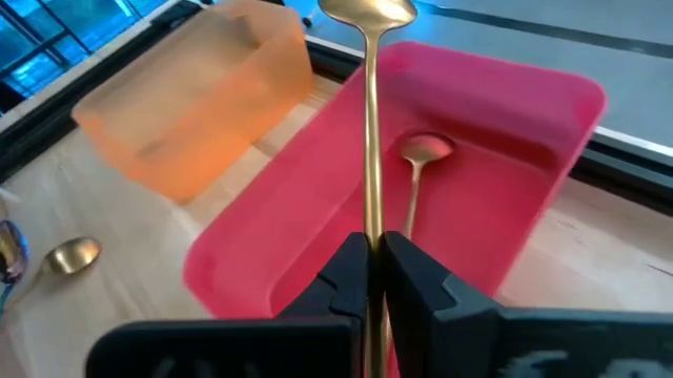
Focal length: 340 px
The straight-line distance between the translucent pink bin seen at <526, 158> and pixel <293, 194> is 14.5 centimeters.
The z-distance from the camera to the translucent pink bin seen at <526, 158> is 21.2 centimeters.
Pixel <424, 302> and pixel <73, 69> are 63.4 centimeters apart.
